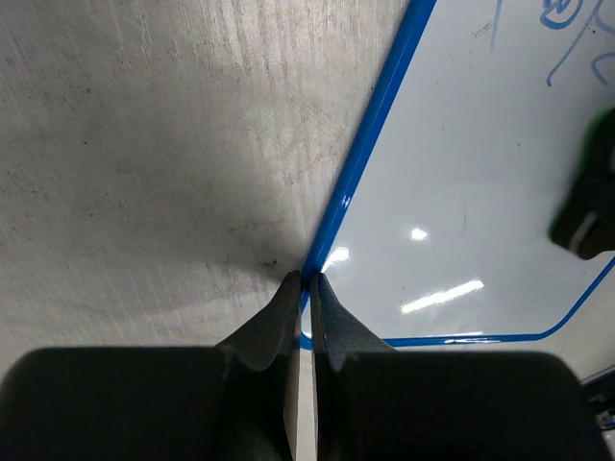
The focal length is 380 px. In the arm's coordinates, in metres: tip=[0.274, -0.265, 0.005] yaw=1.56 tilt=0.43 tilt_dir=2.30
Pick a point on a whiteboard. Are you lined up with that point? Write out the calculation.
Whiteboard: at (443, 256)
Where the gripper would land: (291, 281)
Error right in the picture ≈ 0.072 m
Error up in the picture ≈ -0.004 m
Picture right, in the arm's axes = (cos(yaw), sin(yaw)) = (cos(1.56), sin(1.56)) = (0.011, 1.000)
Picture up, in the arm's axes = (-sin(yaw), cos(yaw)) = (-1.000, 0.011)
Move = error right × picture right + error up × picture up = 0.072 × (0.011, 1.000) + (-0.004) × (-1.000, 0.011) = (0.005, 0.072) m
Goal = tip + move = (0.274, -0.265) + (0.005, 0.072) = (0.279, -0.193) m
Length of the move = √(0.005² + 0.072²) = 0.072 m
Lined up (within 0.02 m)? 0.072 ≥ 0.02, so no
